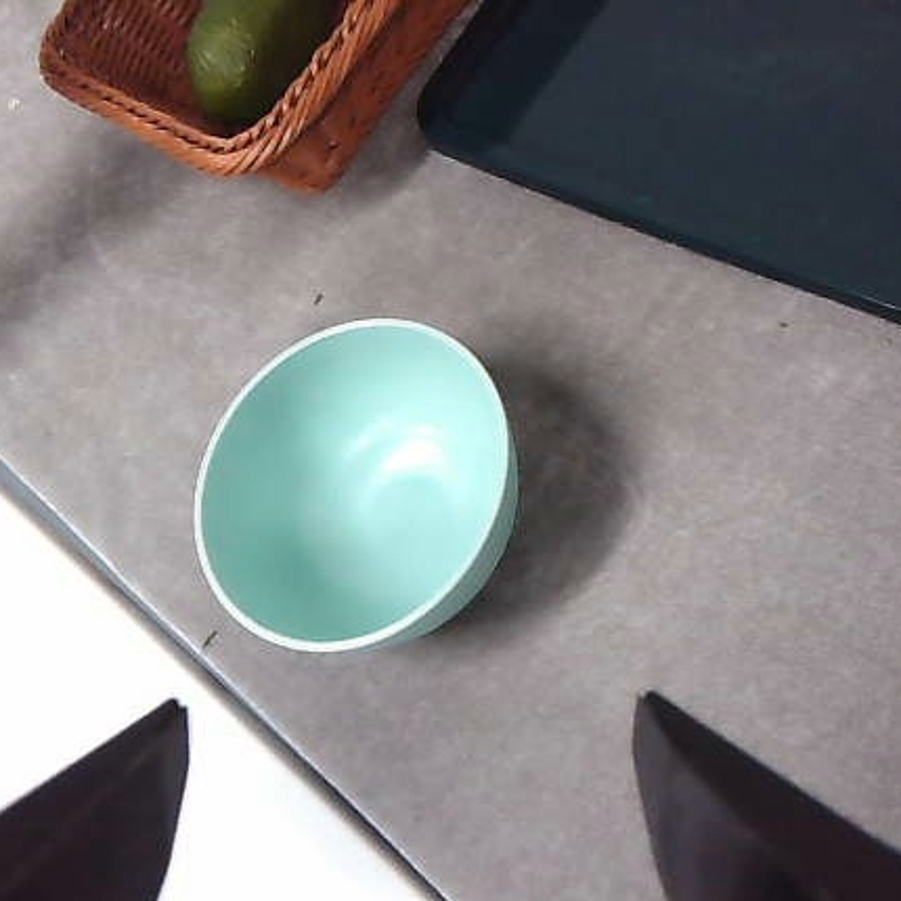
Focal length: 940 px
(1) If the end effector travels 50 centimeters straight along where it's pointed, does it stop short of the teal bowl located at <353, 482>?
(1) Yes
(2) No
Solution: (2)
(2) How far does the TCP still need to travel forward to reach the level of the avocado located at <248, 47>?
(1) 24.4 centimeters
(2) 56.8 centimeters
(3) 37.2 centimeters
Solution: (3)
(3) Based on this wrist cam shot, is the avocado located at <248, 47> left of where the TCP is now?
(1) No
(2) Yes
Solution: (2)
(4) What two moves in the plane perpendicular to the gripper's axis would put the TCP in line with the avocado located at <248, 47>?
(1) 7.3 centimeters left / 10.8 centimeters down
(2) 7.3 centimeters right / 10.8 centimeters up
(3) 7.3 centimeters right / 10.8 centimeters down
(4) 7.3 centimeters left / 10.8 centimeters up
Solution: (4)
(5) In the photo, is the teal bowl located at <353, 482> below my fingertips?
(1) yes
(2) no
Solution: (2)
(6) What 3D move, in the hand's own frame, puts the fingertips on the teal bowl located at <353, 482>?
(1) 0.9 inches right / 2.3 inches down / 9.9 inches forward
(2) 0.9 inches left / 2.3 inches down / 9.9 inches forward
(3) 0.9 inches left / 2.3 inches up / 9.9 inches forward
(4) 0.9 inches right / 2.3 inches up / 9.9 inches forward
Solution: (2)
